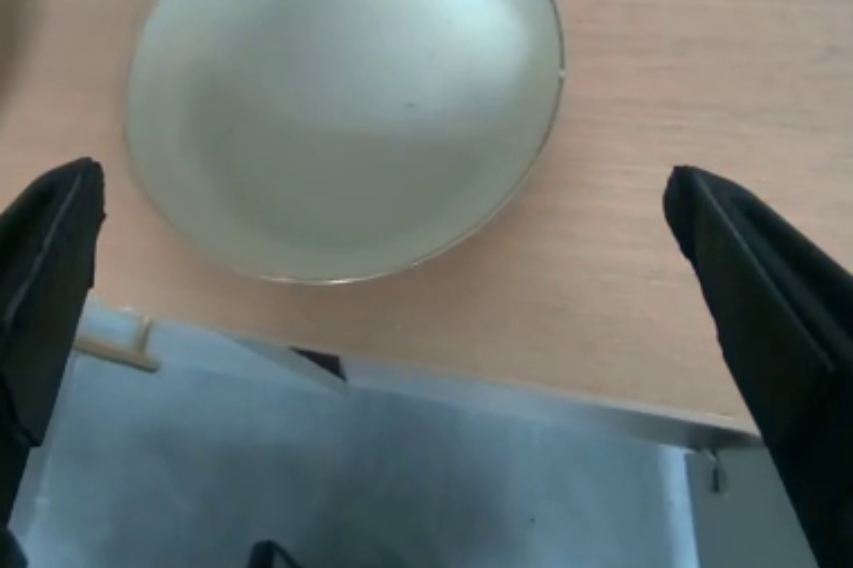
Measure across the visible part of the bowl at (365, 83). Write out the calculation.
Real size: about 14.5 cm
Edge pixels: (129, 83), (562, 83)
Size in pixels = 562 - 129 = 433 px
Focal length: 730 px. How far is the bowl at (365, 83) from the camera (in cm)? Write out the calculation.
Distance = focal length * real size / size in pixels = 730 * 14.5 / 433 = 24.4 cm
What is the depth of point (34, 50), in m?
0.280
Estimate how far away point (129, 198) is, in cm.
24.7
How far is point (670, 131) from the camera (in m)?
0.221
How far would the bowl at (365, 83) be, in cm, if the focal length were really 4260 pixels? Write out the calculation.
Distance = focal length * real size / size in pixels = 4260 * 14.5 / 433 = 142.7 cm
